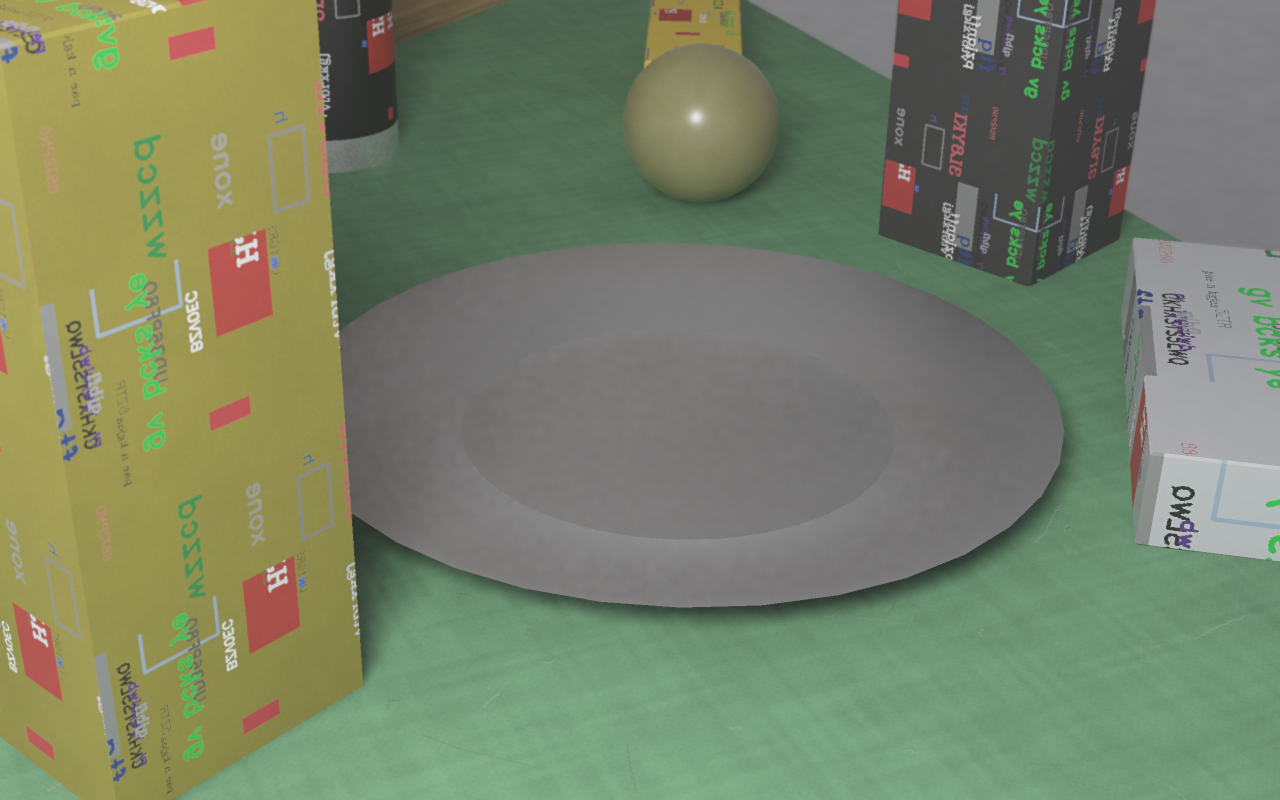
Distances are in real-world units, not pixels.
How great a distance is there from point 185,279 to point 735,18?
0.541 meters

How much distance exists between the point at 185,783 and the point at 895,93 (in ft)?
1.355

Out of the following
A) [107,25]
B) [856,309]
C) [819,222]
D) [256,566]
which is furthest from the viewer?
[819,222]

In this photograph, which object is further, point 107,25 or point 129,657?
point 129,657

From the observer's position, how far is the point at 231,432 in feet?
1.315

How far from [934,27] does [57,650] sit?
0.425m

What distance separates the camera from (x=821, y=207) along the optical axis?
76.7 centimetres

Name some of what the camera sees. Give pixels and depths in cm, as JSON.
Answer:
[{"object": "ball", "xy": [700, 122], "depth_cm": 72.7}]

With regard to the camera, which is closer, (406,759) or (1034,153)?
(406,759)

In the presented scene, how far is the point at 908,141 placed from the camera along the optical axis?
714mm

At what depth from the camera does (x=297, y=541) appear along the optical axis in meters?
0.428

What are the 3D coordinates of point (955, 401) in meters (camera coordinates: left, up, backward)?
(-0.104, -0.001, -0.589)

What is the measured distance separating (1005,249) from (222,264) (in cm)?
39.3

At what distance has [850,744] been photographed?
0.448m

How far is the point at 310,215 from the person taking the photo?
1.306 ft

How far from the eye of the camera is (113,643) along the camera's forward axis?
394 mm

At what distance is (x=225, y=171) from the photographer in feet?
1.233

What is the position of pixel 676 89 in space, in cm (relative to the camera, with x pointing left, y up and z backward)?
(-1.5, 12.7, -73.0)
